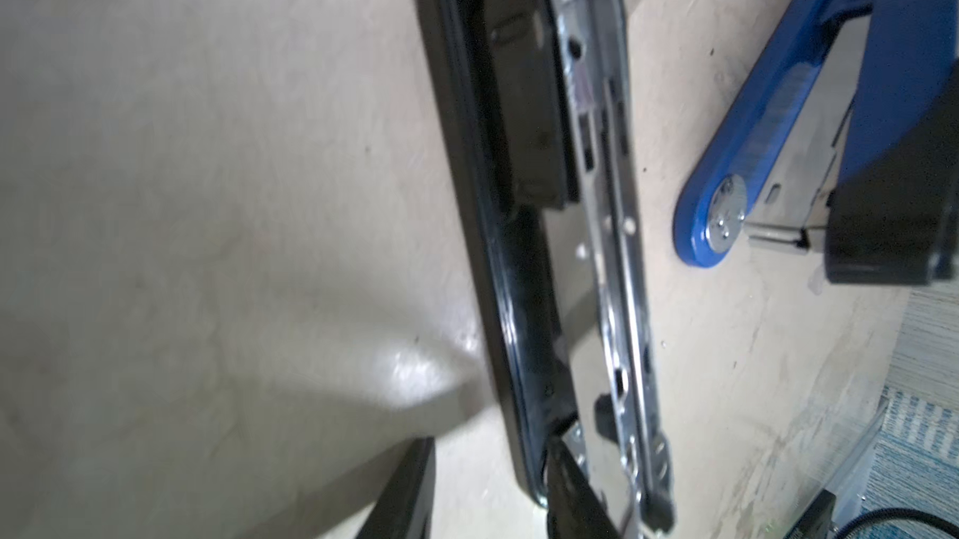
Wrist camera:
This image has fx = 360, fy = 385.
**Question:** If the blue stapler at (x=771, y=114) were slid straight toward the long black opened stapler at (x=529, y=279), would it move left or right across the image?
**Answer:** Left

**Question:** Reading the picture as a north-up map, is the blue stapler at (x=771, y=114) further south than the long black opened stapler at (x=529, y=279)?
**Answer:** No

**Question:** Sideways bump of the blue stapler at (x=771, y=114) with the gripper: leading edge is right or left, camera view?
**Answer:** Right

